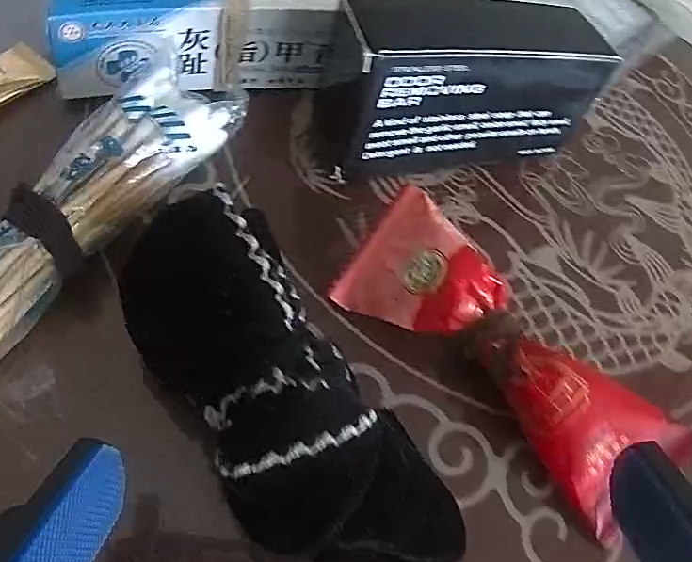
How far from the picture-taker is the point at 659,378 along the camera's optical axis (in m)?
0.190

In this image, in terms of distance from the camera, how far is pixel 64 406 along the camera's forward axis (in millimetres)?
147

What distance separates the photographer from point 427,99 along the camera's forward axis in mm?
175

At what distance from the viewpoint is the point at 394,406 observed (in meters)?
0.167

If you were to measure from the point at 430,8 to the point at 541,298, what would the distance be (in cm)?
10.6

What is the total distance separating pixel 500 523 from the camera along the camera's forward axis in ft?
0.509

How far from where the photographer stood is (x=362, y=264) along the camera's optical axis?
0.580ft

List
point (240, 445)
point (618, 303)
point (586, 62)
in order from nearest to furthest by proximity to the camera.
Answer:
point (240, 445)
point (586, 62)
point (618, 303)

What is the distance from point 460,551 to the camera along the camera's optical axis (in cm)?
12.8

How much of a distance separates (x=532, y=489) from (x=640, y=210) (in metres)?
0.139

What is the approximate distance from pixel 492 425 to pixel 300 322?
0.076 m

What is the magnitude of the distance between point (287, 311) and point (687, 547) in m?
0.094

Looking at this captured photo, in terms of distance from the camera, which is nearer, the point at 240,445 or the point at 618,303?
the point at 240,445

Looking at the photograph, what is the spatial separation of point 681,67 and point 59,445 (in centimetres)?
38.7

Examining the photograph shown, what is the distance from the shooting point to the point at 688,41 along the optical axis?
0.334 metres

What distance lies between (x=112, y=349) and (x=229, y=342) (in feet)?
0.187

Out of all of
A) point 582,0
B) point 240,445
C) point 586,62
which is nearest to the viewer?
point 240,445

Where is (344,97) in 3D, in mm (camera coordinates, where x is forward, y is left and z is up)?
(175, 1, 57)

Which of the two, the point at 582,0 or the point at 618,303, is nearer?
the point at 618,303

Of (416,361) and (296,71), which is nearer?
(416,361)

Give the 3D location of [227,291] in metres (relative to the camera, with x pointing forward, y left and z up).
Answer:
(0.125, 0.026, -0.002)

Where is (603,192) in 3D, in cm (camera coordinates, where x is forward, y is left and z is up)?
(23.2, -11.1, 3.8)

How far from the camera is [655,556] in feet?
0.275
